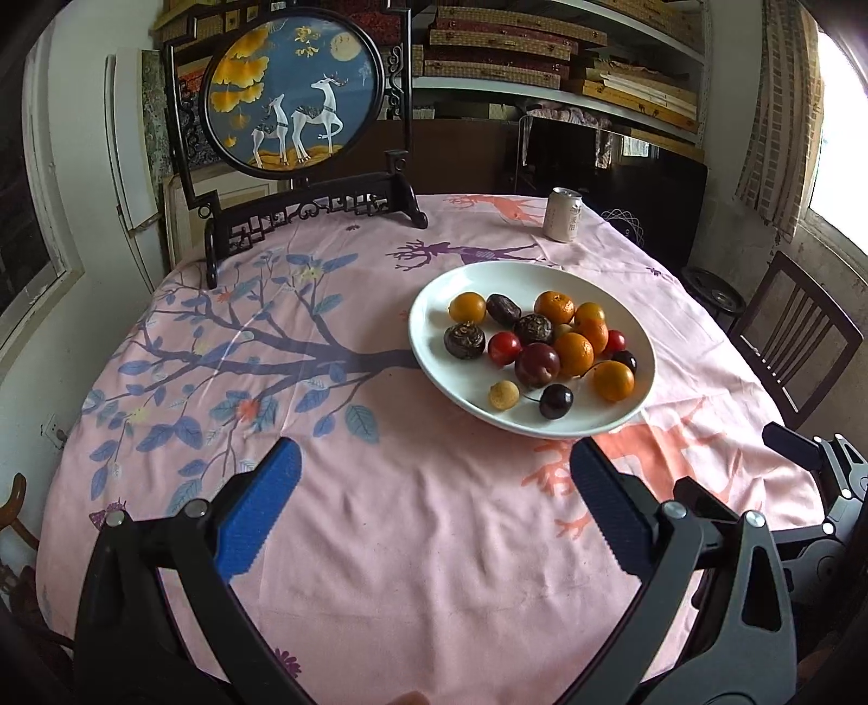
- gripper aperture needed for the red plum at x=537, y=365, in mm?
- ~40 millimeters
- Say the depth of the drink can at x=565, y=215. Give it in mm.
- ~515 millimeters
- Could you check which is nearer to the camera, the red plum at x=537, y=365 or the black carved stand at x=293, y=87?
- the red plum
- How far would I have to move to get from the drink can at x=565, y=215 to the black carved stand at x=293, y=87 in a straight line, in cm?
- ~49.8 centimeters
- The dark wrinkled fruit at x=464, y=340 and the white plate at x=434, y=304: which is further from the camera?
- the white plate
